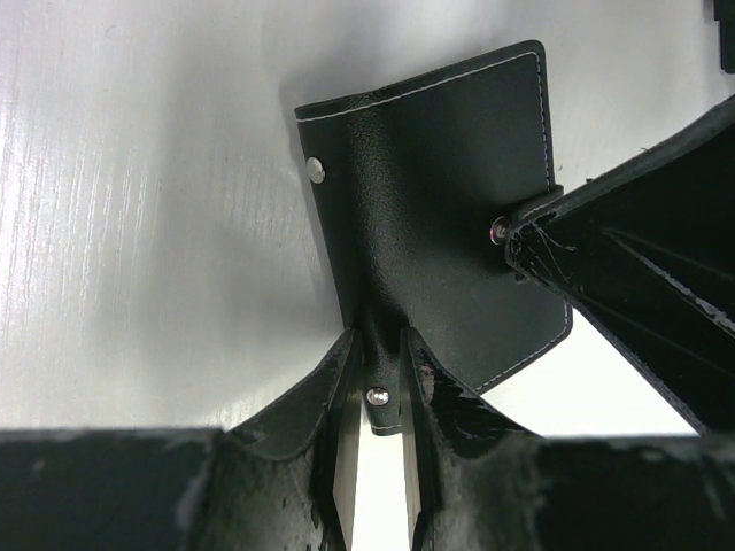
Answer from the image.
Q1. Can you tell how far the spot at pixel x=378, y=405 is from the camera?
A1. about 15.5 cm

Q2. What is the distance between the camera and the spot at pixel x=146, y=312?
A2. about 12.7 cm

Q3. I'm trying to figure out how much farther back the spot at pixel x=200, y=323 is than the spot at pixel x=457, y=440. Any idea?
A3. about 6.4 cm

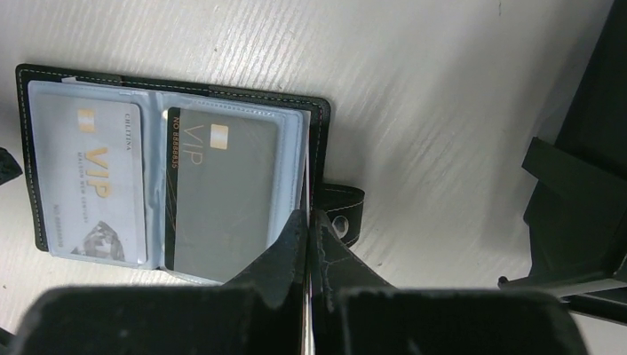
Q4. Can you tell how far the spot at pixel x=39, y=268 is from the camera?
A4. about 23.0 cm

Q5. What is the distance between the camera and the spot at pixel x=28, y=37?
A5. about 18.7 cm

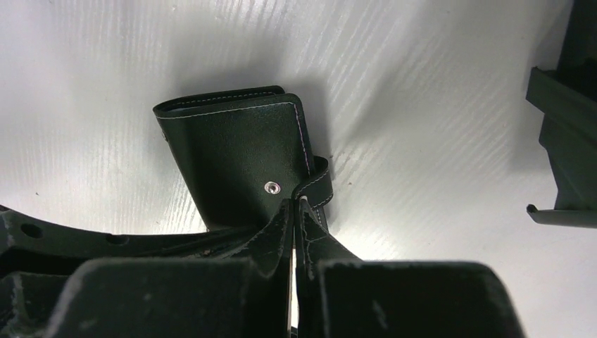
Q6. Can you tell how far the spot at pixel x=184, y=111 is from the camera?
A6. about 15.5 cm

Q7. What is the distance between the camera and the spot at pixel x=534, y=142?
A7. about 14.7 cm

